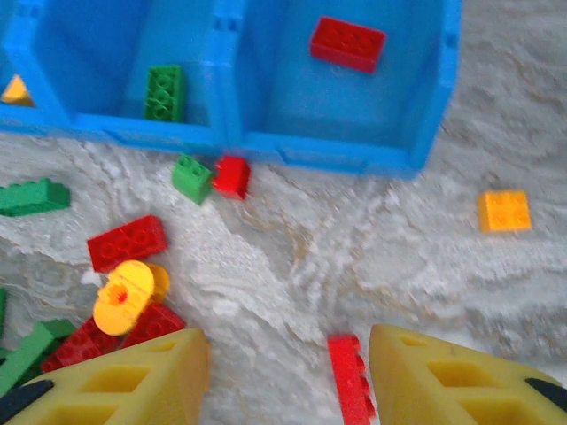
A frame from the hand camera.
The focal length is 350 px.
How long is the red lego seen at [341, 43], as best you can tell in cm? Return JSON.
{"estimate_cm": 6.5}
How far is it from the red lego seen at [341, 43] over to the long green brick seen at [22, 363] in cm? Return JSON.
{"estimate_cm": 39.4}
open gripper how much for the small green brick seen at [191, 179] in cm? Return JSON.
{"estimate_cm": 3.7}
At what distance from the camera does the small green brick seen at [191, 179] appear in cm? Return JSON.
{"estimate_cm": 30.4}
